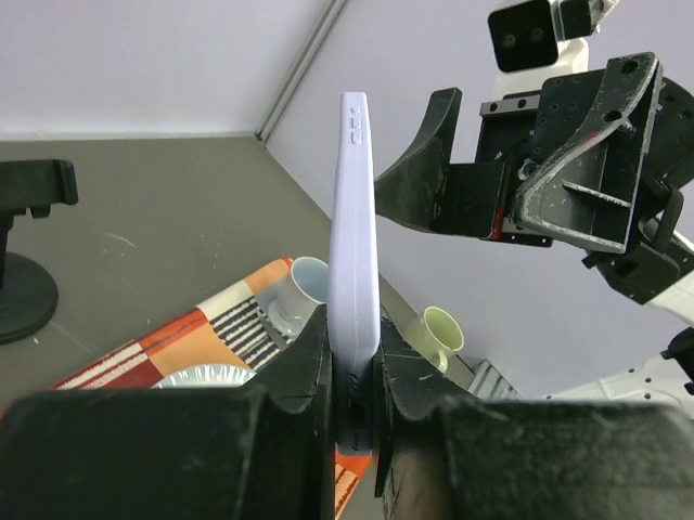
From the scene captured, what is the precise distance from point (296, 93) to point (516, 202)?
0.882m

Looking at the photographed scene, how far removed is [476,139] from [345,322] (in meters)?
0.761

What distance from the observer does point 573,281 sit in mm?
765

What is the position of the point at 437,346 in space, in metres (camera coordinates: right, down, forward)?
(0.137, 0.138, 0.685)

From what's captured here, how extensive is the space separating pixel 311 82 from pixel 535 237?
800 millimetres

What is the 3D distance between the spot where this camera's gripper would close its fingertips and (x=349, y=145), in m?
0.060

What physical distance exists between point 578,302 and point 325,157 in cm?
59.8

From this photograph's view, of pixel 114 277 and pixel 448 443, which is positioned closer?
pixel 448 443

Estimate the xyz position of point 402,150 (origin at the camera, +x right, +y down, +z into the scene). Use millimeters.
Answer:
(103, -226, 866)

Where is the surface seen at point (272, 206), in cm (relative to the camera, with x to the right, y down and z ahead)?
(-15.6, -10.6, 82.7)

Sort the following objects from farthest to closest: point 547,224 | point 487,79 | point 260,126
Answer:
point 260,126 > point 487,79 > point 547,224

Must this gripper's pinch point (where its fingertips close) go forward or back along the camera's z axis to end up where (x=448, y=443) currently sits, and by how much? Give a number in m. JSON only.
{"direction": "back", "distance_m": 0.112}

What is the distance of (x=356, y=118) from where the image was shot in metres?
0.166

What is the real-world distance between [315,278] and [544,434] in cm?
59.7

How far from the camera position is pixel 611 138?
0.707ft

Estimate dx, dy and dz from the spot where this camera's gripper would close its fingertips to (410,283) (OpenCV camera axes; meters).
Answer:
(0.124, 0.030, 0.771)

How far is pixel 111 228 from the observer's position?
0.572 m

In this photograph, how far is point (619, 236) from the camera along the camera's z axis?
20.9 cm

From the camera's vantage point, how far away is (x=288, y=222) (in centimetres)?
82.1

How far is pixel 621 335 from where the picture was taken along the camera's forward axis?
0.748 m

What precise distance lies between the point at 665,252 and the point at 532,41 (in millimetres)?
189

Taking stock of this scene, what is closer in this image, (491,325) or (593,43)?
(593,43)

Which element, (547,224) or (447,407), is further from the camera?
(547,224)

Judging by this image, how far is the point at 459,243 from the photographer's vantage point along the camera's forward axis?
85.4 centimetres

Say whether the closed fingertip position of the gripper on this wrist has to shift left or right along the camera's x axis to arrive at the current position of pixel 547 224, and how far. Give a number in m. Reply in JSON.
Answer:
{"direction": "right", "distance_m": 0.084}

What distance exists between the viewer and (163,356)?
0.484m

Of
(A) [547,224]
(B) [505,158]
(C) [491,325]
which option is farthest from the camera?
(C) [491,325]
